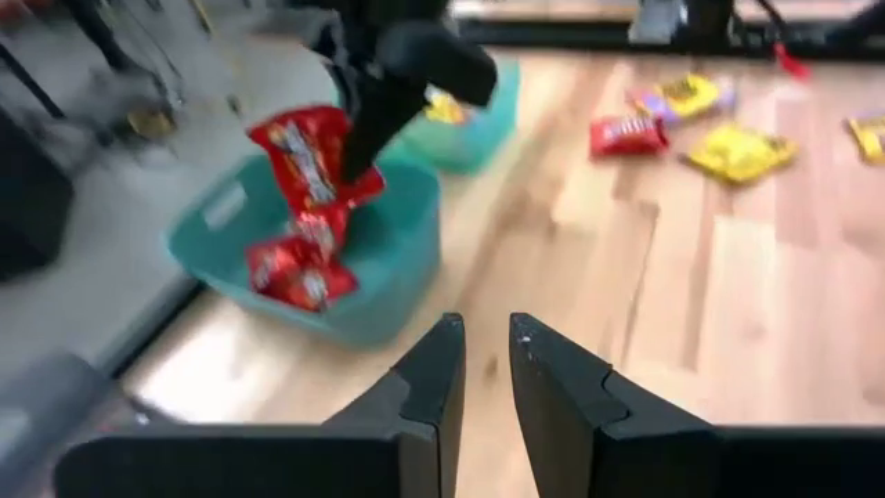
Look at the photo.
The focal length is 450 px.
The red packet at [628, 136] is fixed in place; which horizontal direction should the teal bin at [241, 216] be shifted to reach it?
A) right B) left
A)
Toward the red packet in the image: is the teal bin at [241, 216] moved up or down?
A) up B) down
A)
